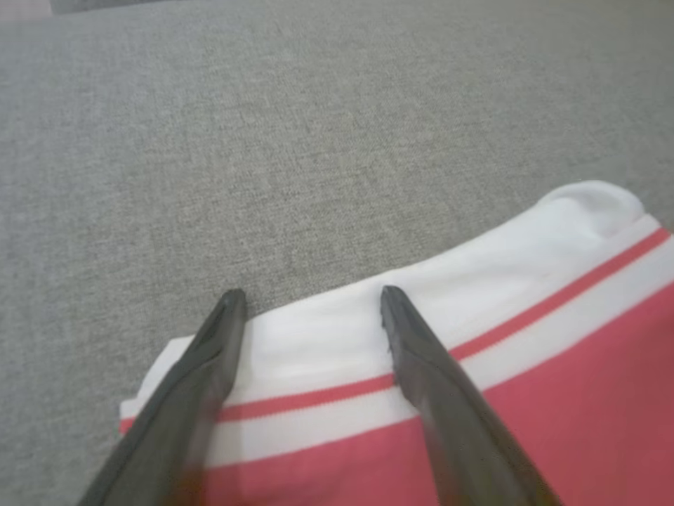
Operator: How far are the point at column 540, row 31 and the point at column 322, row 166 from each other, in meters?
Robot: Roughly 0.155 m.
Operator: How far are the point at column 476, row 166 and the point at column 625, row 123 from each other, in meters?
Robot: Roughly 0.087 m.
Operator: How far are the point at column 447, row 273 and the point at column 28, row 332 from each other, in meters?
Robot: Roughly 0.123 m.
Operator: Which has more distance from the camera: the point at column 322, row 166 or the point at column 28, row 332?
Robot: The point at column 322, row 166.
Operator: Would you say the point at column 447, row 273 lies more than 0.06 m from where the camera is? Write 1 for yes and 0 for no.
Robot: 1
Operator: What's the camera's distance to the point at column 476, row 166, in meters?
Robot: Roughly 0.135 m.
